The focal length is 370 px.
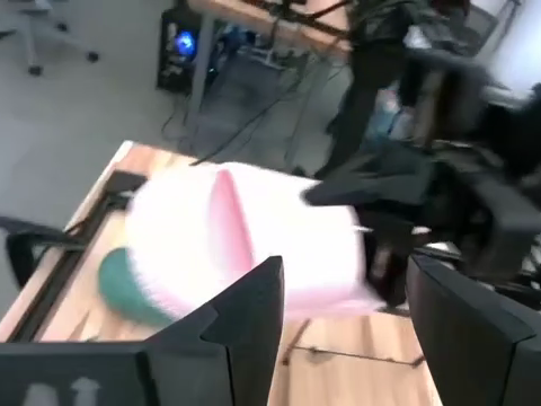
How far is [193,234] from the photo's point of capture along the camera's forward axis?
0.201 m

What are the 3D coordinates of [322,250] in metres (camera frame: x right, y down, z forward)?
(0.030, 0.027, 0.204)

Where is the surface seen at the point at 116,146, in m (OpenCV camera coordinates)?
(-0.800, -0.299, 2.010)

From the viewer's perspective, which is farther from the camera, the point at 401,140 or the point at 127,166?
the point at 127,166

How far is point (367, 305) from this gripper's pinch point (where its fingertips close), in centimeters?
16.8

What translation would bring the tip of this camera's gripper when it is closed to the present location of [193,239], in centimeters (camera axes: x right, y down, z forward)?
(-6.2, -0.1, 9.2)

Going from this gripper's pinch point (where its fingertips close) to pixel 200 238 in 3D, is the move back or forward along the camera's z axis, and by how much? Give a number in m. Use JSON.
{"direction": "forward", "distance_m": 0.093}

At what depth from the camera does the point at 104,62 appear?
2537 mm

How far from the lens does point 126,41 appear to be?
2.836 m

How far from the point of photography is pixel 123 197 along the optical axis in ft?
2.212

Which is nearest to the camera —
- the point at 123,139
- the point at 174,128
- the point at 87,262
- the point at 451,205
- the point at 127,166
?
the point at 451,205

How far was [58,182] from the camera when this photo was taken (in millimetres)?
1738

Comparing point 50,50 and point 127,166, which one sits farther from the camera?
point 50,50

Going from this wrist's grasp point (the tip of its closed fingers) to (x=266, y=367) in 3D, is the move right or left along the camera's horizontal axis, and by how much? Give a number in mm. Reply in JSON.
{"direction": "left", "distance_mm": 23}

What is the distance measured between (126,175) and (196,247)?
1.838 feet

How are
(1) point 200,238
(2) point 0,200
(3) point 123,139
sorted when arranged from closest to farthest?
(1) point 200,238 < (2) point 0,200 < (3) point 123,139

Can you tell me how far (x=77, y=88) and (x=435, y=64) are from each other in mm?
2453

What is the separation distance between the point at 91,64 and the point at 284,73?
1285 millimetres

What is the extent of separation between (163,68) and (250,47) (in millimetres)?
767

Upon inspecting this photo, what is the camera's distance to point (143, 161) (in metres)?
0.774

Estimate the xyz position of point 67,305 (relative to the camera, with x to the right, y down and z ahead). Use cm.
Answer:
(-27.9, 14.1, 53.3)

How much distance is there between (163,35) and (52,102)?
733mm

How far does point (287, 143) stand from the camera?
2.231 metres

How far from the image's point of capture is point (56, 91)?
2188 millimetres

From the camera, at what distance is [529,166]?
24.3 cm

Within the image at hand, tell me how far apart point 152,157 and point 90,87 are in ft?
5.977

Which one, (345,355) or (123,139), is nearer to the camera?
(345,355)
